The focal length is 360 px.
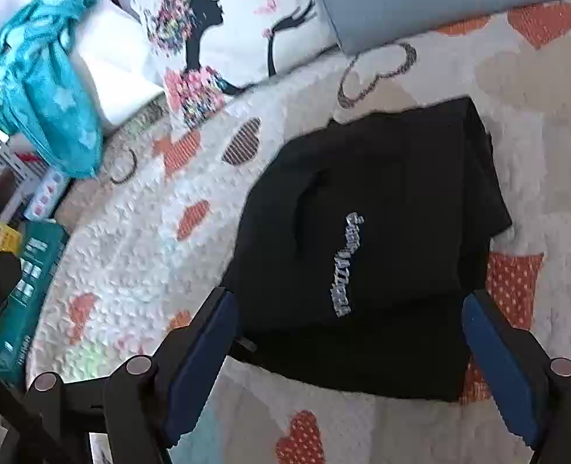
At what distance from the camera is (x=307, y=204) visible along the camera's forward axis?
0.234m

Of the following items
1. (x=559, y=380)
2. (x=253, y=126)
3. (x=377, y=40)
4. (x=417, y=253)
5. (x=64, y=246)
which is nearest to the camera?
(x=559, y=380)

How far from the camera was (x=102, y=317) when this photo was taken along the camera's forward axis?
465 millimetres

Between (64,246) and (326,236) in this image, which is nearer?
(326,236)

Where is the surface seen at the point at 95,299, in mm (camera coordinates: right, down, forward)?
(-300, 110, 498)

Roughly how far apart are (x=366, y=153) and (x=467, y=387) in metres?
0.158

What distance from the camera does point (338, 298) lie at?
0.608 feet

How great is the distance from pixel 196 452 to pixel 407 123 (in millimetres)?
301

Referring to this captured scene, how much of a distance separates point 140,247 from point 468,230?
1.503 ft

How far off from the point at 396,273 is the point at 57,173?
811mm

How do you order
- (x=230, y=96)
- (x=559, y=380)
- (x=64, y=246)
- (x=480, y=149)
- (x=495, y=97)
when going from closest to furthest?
(x=559, y=380)
(x=480, y=149)
(x=495, y=97)
(x=230, y=96)
(x=64, y=246)

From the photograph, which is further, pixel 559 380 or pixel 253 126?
pixel 253 126

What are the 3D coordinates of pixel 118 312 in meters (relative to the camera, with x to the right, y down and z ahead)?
(-0.234, 0.113, 0.449)

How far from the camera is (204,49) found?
49.6 cm

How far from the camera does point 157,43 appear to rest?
0.557m

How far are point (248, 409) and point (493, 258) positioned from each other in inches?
7.78

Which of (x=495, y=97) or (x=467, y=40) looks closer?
(x=495, y=97)

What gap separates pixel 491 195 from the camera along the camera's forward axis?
0.596 feet

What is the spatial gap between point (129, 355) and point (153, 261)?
0.136 metres

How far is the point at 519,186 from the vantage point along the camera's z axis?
19.6 cm

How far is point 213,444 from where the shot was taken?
24.2 centimetres

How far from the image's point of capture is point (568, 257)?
0.506 ft

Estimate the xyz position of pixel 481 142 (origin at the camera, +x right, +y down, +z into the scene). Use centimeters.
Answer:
(12.8, -5.8, 20.5)
